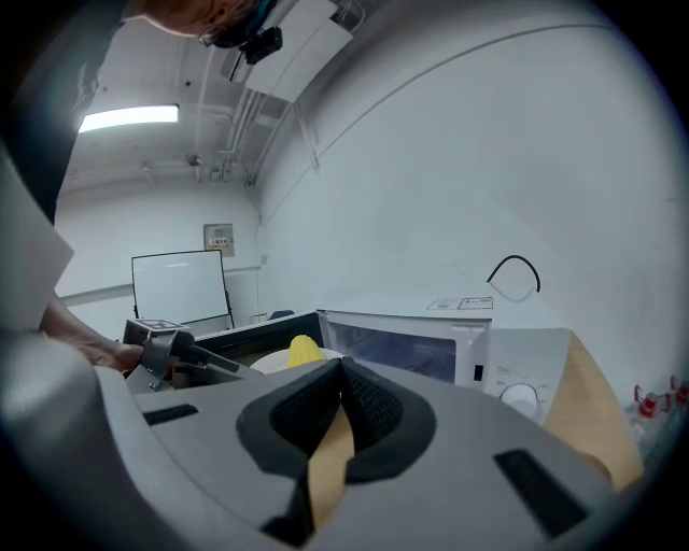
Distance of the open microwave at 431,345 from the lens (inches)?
That's 16.4 inches.
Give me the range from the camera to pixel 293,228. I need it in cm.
I'd estimate 152.1 centimeters.
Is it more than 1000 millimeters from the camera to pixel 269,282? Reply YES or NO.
YES
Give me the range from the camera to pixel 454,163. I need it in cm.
I'd estimate 51.7 centimeters.
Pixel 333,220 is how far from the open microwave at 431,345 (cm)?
It's about 96.0 centimeters.
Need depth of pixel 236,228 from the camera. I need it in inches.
83.0 inches or so.
